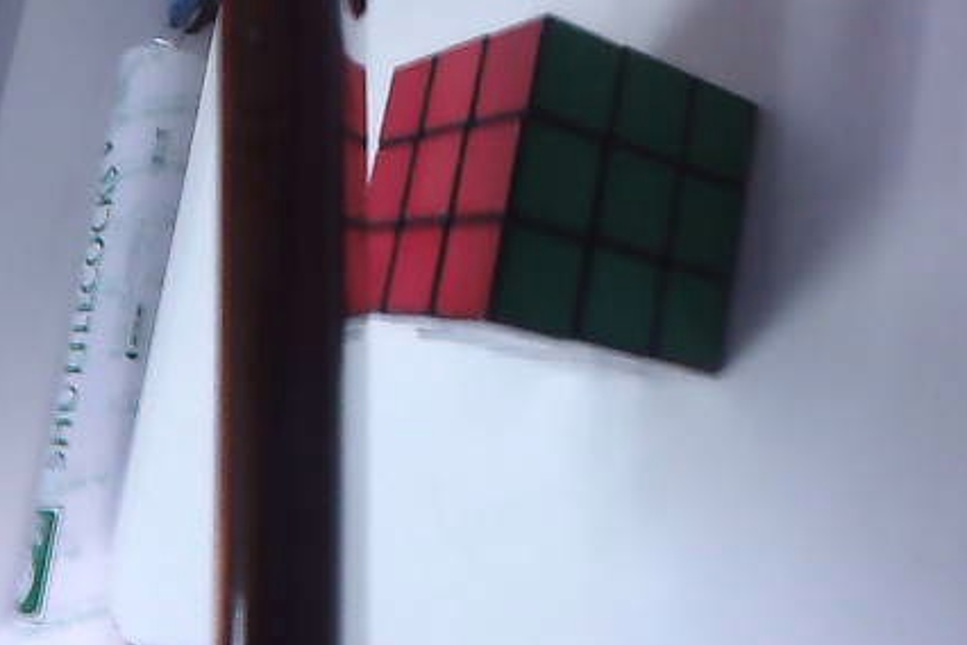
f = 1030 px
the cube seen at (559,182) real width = 75 mm.
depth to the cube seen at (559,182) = 185 mm.
